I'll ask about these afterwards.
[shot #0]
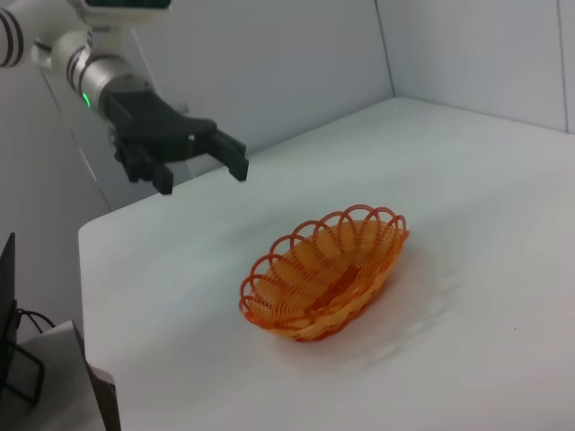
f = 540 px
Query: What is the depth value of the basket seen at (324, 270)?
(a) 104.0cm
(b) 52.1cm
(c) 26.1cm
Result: b
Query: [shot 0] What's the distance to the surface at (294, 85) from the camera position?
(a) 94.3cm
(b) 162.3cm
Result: a
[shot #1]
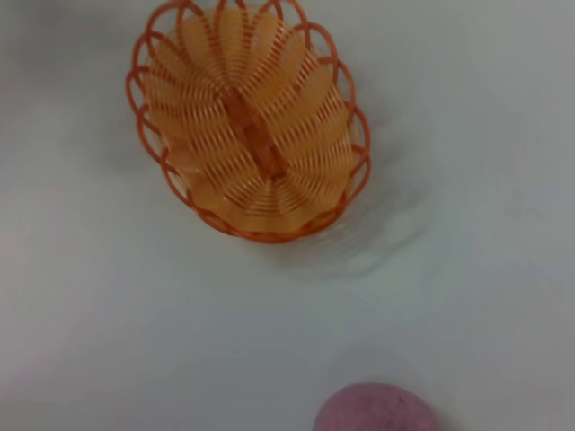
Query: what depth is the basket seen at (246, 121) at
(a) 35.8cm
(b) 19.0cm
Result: a
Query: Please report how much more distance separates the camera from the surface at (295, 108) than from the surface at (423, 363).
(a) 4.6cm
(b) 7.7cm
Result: a
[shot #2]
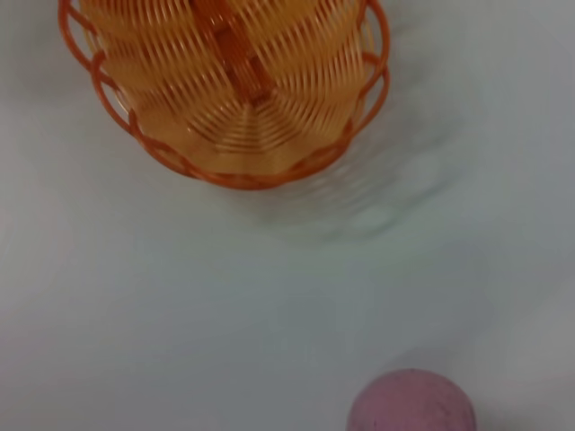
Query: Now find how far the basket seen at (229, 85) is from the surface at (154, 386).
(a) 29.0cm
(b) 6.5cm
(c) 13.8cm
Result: c
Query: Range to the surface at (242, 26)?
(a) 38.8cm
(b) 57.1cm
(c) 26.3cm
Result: c
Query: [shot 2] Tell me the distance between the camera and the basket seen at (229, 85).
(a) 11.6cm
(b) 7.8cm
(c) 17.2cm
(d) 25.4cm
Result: d
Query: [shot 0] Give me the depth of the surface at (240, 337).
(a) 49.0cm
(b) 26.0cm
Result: a
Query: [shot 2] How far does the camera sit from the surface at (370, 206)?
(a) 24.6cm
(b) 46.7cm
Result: a
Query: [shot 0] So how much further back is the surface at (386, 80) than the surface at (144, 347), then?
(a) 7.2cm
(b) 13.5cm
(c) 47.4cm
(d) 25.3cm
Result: c
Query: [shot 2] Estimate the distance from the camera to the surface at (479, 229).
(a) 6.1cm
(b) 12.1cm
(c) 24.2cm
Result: c
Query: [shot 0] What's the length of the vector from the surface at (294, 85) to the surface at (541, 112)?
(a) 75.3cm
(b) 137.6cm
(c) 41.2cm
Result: c
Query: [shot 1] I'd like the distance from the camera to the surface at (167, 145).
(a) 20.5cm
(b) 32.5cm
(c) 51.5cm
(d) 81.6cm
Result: b
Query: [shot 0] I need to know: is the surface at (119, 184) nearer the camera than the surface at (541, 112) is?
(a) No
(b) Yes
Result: a
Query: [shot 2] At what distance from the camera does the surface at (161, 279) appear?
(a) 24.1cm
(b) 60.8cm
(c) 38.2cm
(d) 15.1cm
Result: a
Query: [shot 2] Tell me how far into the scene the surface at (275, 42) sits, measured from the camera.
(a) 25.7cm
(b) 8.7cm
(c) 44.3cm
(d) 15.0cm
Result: a
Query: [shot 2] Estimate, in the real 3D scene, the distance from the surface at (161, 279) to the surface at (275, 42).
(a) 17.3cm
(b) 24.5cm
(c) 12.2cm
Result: c
